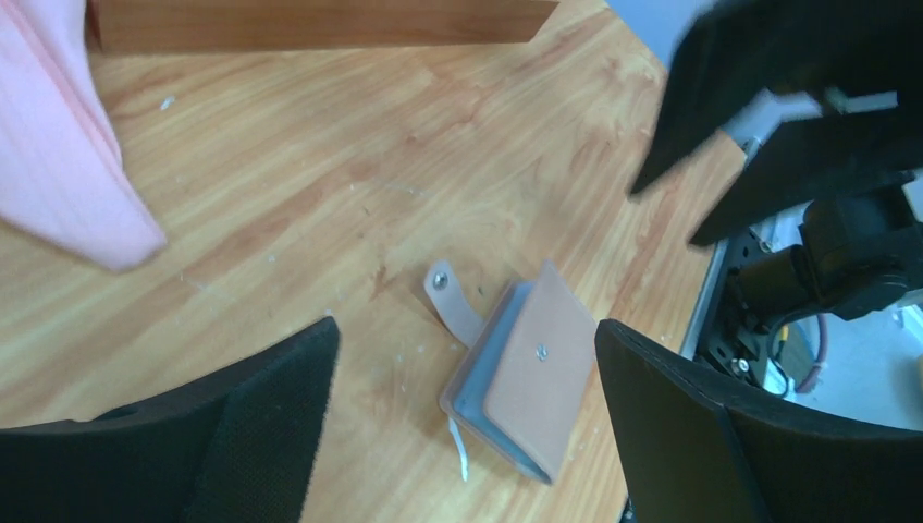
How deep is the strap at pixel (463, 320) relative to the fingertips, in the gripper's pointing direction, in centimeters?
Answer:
~7.5 centimeters
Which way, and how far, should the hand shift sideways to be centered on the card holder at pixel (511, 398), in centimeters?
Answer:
right 2.1 centimeters
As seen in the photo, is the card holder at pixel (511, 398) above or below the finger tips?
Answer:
below
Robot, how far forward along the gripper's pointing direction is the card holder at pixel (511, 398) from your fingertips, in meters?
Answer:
~0.022 meters
